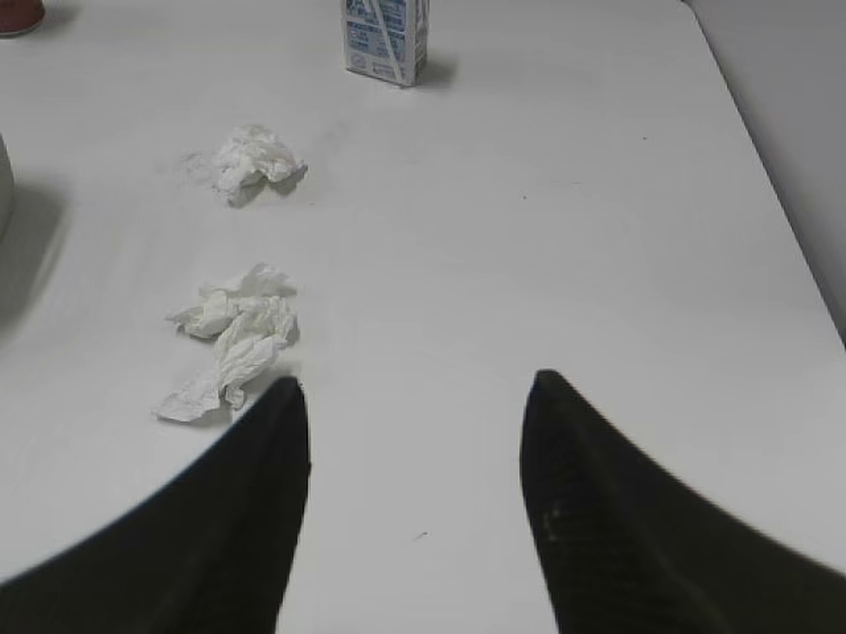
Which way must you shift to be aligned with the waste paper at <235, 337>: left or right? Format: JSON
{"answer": "left"}
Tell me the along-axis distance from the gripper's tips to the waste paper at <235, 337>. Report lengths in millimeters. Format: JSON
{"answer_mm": 227}
